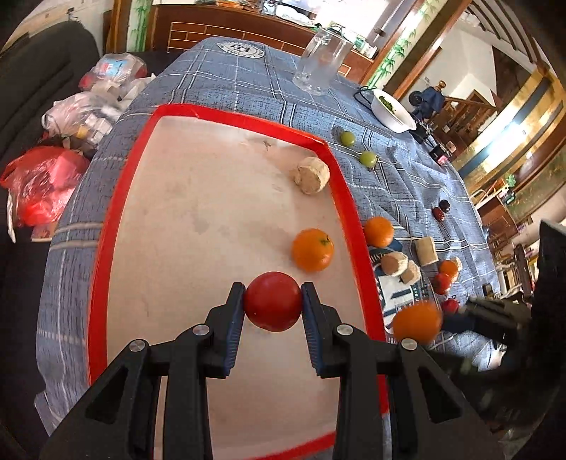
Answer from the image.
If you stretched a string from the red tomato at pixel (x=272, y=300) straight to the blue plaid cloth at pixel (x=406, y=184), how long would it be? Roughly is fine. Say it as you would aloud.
Thirty-four centimetres
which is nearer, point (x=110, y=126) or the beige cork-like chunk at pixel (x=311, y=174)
The beige cork-like chunk at pixel (x=311, y=174)
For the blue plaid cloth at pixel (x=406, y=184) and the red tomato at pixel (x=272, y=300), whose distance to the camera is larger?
The blue plaid cloth
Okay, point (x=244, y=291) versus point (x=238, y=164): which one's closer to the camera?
Point (x=244, y=291)
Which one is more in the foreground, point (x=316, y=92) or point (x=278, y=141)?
Point (x=278, y=141)
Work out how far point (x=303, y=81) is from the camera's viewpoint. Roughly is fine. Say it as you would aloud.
Thirty-seven centimetres
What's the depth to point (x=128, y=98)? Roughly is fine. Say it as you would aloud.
Fifty-four centimetres
